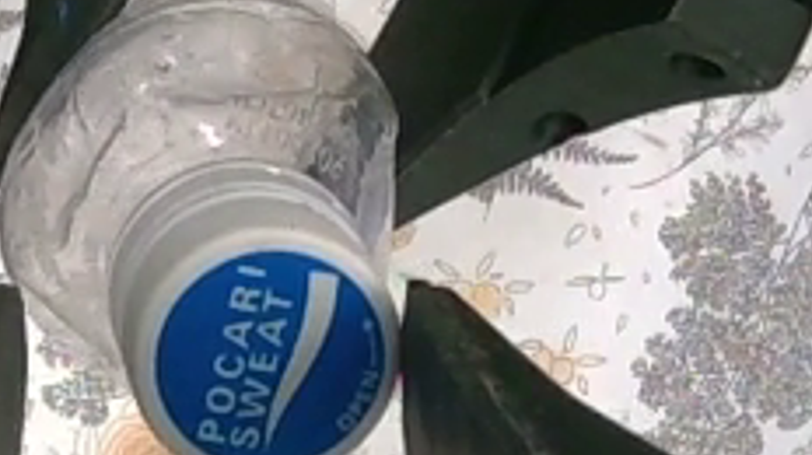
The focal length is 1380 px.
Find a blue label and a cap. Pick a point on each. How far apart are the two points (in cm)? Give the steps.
Blue label: pixel (274, 372), depth ≈ 14.3 cm
Cap: pixel (250, 302), depth ≈ 14.2 cm
Gap across the image ≈ 0.8 cm
Depth gap = 14.3 − 14.2 = 0.1 cm
Total distance = √(gap across the image² + depth gap²) = √(0.8² + 0.1²) = 0.8 cm
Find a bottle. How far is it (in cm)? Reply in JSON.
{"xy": [197, 190], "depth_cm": 15.7}
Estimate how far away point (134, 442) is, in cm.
45.8
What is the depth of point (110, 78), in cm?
19.9
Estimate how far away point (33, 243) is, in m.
0.194
